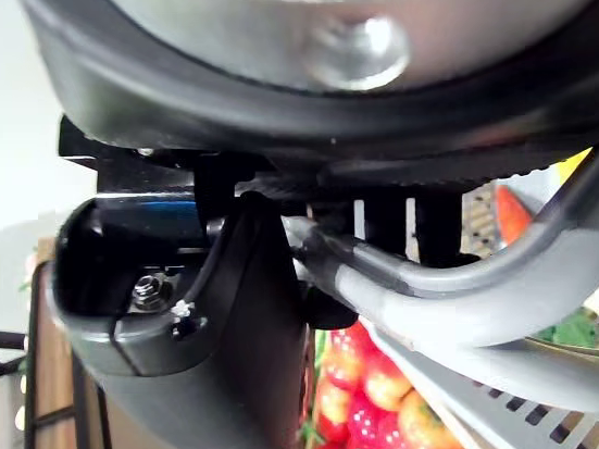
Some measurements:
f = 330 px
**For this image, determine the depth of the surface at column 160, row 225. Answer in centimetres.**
6.2 centimetres

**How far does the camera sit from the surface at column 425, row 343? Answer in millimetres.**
60 millimetres

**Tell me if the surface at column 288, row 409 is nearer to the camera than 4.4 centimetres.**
no

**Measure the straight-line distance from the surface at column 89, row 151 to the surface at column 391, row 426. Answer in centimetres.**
41.4 centimetres

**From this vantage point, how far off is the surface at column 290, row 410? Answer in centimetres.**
8.2 centimetres

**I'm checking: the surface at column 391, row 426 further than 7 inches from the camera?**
yes

